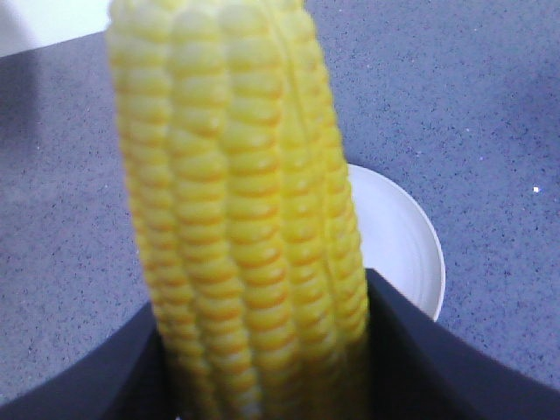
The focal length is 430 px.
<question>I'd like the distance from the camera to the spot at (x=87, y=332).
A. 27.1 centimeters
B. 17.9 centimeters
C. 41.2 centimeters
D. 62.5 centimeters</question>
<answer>C</answer>
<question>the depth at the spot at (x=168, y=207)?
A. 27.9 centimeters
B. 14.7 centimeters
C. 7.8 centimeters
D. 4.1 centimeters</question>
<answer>C</answer>
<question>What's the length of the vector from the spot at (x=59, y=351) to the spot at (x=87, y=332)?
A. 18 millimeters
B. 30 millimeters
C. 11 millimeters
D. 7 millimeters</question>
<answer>B</answer>
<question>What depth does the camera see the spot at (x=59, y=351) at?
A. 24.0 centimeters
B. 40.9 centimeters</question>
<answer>B</answer>
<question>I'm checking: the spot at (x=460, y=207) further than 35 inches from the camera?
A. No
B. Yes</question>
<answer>A</answer>
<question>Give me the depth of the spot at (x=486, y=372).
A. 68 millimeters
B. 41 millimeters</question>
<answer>A</answer>
